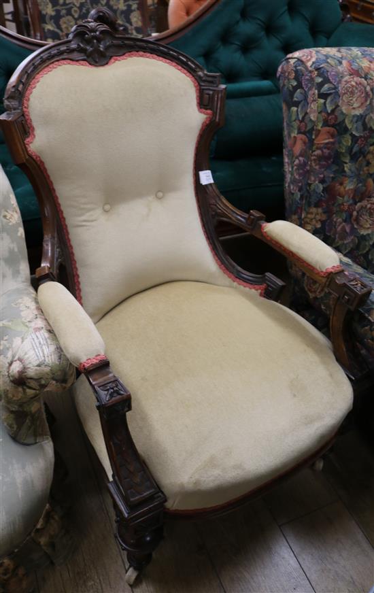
Relative to the camera, the padded armrest at [71, 324] sits at a depth of 1.10 m.
From where the picture was taken, the carved wooden leg at [127, 473] is about 1.11 m away.
Of the chair arm at [107, 399] and the buttoned chair back at [124, 167], the shallower in depth is the chair arm.
The red scalloped trim at [51, 184] lies at roughly 1.32 m from the camera.
Comparing how far the seat cushion at [219, 390] and the surface at [357, 131] are from the camera, the nearer is the seat cushion at [219, 390].
Comparing the surface at [353, 70] and the surface at [51, 370], the smaller distance from the camera belongs to the surface at [51, 370].
Relative to the camera, the surface at [133, 171] sits at a depth of 1.39 m.
